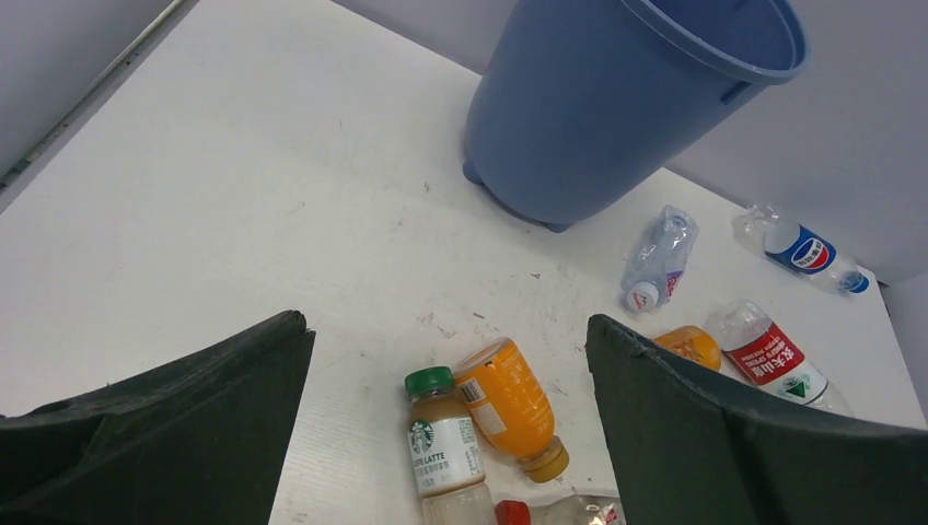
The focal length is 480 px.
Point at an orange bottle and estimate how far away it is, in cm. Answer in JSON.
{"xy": [500, 391], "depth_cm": 38.1}
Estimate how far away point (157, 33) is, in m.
0.49
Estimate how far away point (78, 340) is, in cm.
33.7
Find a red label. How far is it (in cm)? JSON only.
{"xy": [768, 356], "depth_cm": 53.2}
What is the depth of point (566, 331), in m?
0.51
